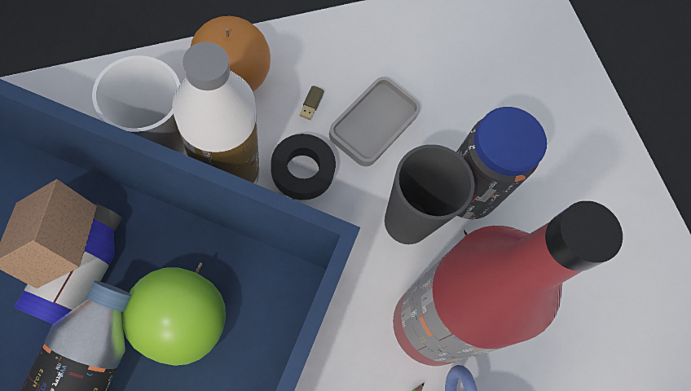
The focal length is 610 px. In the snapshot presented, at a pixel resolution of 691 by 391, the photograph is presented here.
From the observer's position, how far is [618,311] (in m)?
0.586

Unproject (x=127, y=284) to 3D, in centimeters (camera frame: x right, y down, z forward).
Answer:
(-19.4, 7.9, 54.2)

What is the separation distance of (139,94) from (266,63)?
0.119 meters

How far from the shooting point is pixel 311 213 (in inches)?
18.11

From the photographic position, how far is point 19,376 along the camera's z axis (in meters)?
0.507

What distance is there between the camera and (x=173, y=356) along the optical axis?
18.42 inches

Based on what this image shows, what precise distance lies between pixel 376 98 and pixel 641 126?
1.019m

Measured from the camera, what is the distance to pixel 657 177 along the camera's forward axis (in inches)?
25.24

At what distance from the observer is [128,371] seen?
1.699 feet

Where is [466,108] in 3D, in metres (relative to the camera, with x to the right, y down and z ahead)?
(0.128, -0.092, 0.644)

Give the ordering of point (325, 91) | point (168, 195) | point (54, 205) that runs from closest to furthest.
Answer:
point (54, 205) → point (168, 195) → point (325, 91)

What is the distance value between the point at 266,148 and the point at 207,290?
17.4cm

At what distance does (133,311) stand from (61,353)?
57 mm

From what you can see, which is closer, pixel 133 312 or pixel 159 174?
pixel 133 312

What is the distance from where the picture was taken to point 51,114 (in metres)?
0.465

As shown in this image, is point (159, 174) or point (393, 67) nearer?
point (159, 174)

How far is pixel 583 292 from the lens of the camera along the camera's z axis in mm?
589
